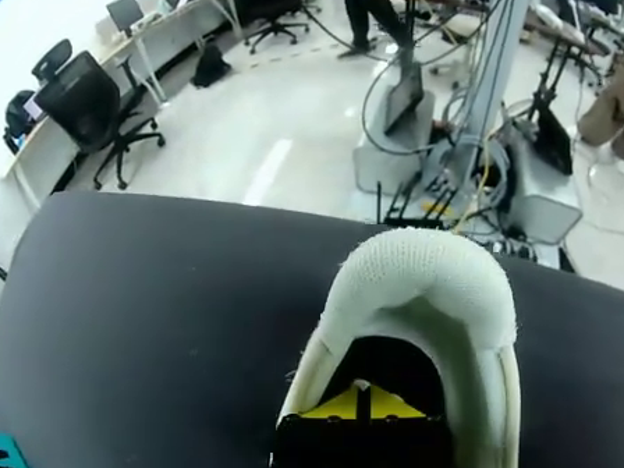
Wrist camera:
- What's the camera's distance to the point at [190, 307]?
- 19.8 cm.
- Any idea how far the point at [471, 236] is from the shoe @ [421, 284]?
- 92.7 cm.
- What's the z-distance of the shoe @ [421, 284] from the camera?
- 7.4 cm.
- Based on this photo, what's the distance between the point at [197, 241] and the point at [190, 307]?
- 5.6 cm.
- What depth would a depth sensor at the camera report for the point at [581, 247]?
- 85.6 cm.
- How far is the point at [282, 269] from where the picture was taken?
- 19.8 cm.
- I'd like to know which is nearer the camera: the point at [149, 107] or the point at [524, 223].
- The point at [524, 223].
